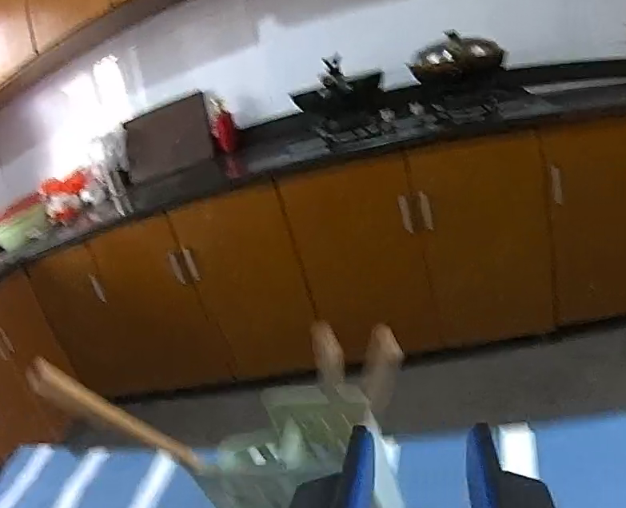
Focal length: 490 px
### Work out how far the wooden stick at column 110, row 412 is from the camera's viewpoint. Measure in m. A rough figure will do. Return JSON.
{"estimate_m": 0.3}

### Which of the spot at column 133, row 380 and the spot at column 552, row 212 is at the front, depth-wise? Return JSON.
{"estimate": "spot at column 552, row 212"}

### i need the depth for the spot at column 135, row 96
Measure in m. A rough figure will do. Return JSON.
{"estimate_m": 2.0}

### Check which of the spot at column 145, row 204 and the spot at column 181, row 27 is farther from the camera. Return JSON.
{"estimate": "spot at column 181, row 27"}

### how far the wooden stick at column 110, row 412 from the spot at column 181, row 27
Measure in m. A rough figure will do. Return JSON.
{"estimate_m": 1.9}

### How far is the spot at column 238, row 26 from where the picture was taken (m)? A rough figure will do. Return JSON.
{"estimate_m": 1.8}

